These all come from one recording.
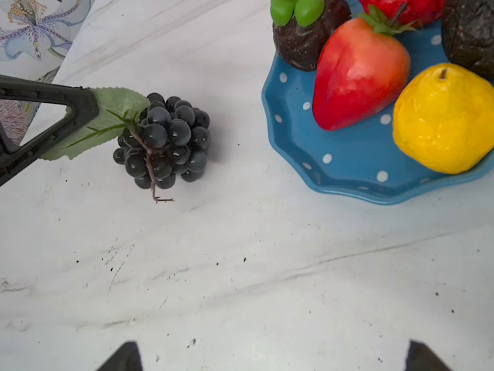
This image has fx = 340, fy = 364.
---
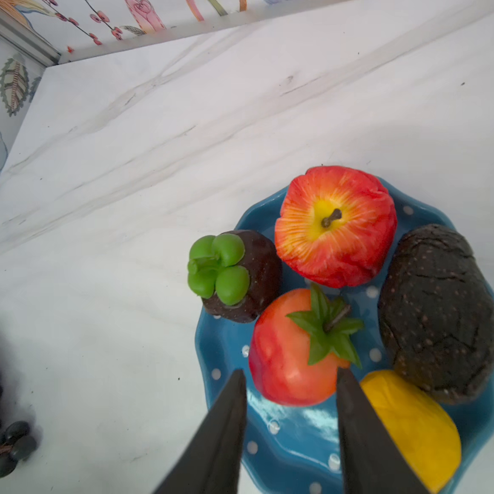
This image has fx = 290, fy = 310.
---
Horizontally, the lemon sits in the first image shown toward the right.
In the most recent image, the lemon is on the right.
